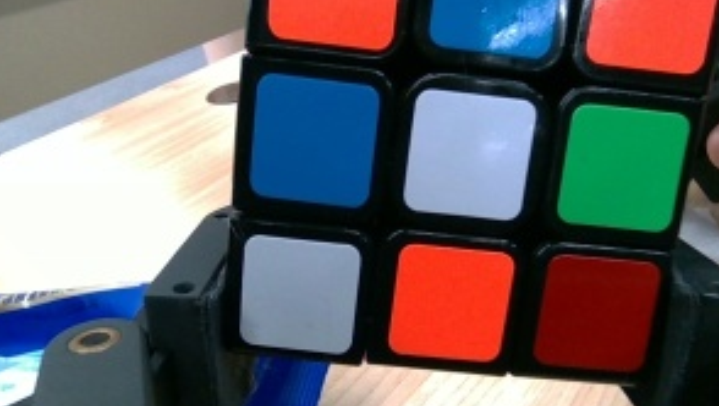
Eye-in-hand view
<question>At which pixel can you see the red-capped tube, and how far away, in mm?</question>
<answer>I can't answer that: there isn't a red-capped tube in the photo.</answer>
